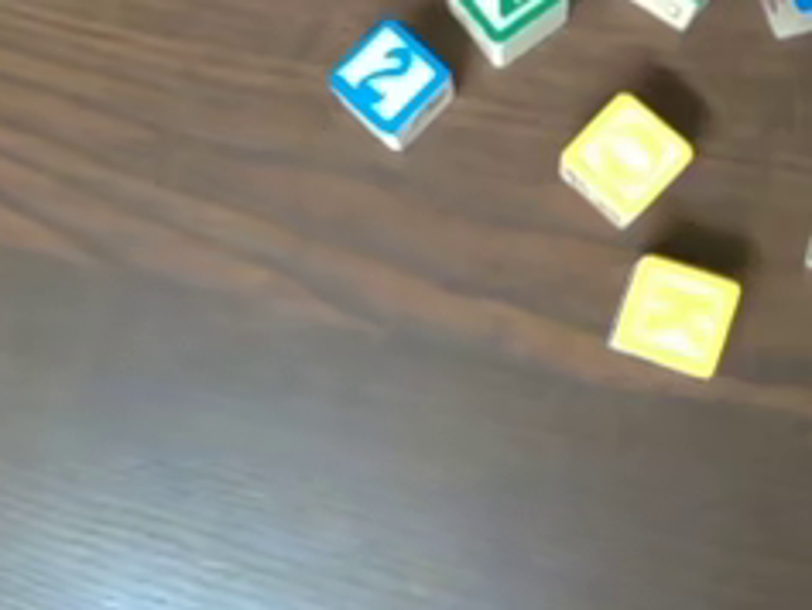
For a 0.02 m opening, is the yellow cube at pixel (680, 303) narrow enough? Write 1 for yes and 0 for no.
0
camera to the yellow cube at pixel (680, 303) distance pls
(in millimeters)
339 mm
